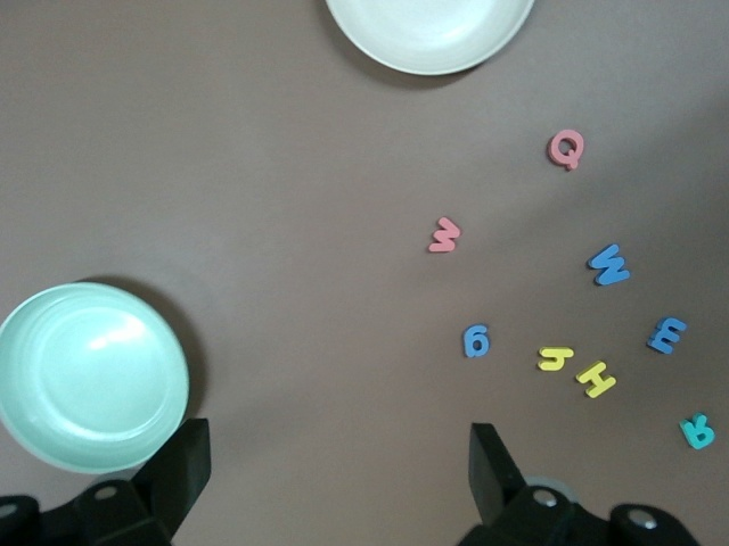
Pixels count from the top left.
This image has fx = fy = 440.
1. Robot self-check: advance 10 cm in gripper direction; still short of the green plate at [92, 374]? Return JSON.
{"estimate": true}
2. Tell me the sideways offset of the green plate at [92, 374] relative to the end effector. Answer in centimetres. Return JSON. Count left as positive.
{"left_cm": 27.8}
